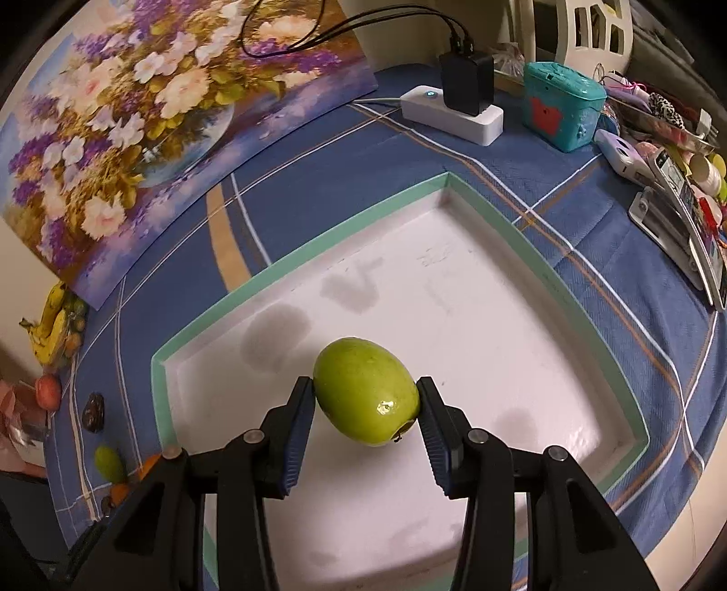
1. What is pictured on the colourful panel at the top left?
Flowers in a vase
2. Between the green fruit at [364, 393] and point [449, 158], what's the distance? I need it in inches. Tell me briefly.
It comes to 8.9 inches.
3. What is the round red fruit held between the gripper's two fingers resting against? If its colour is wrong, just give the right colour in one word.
Green
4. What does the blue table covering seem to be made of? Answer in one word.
Fabric
